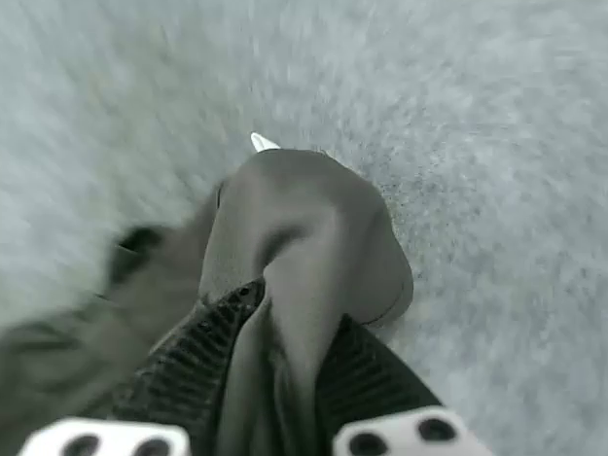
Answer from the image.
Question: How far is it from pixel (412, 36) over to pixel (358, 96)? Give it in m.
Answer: ~0.039 m

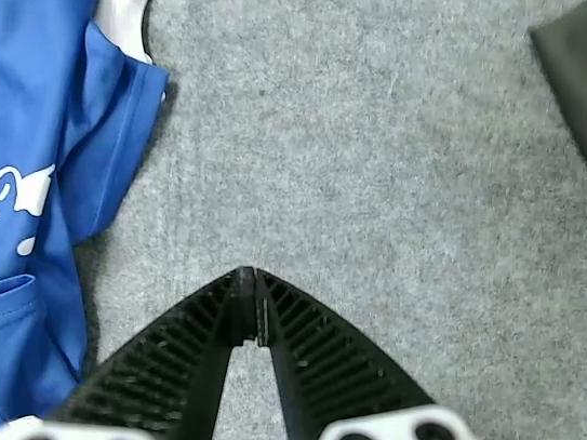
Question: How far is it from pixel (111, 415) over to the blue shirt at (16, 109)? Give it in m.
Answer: ~0.231 m

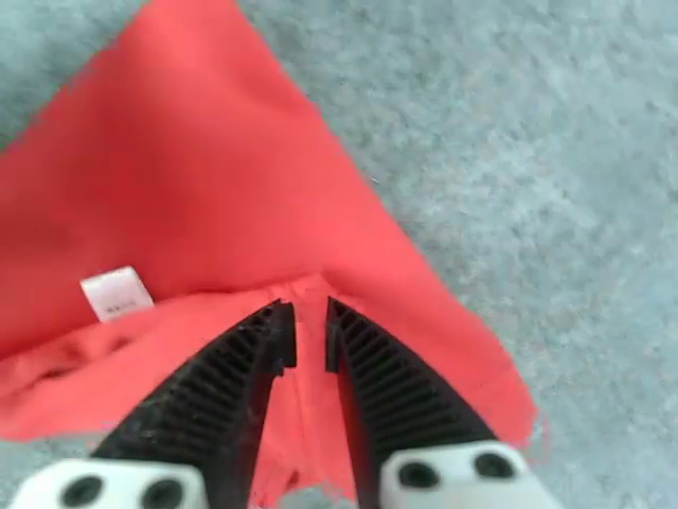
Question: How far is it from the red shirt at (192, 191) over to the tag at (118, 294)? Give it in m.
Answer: ~0.043 m

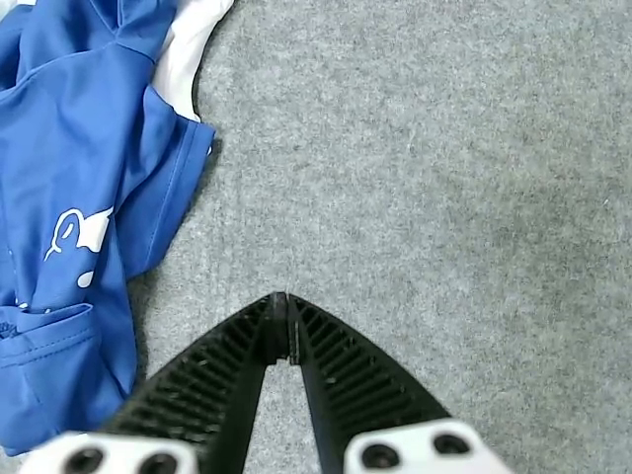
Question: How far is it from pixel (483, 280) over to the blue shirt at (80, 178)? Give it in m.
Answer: ~0.261 m

